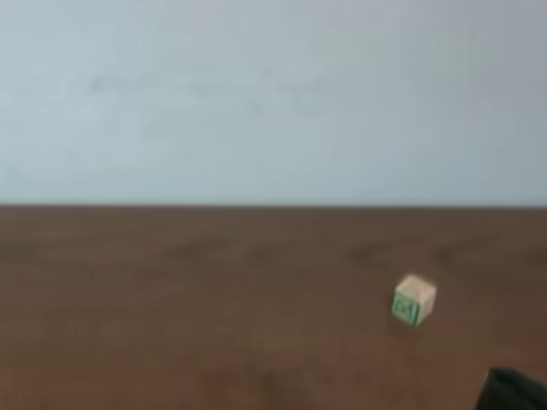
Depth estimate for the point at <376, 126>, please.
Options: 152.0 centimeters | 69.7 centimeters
69.7 centimeters
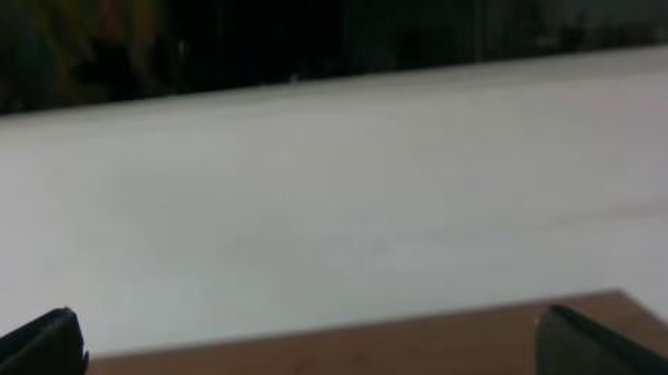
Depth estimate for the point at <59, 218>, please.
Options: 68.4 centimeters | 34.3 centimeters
68.4 centimeters
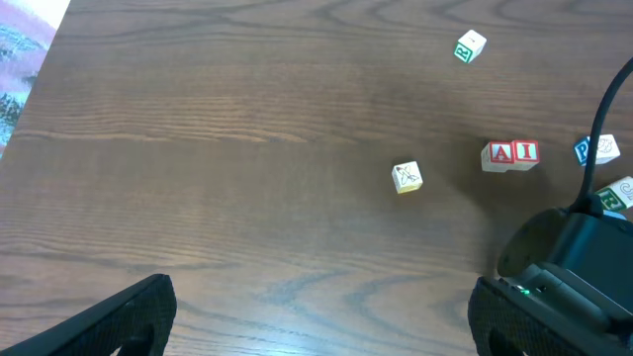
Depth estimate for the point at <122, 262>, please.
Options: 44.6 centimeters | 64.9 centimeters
44.6 centimeters
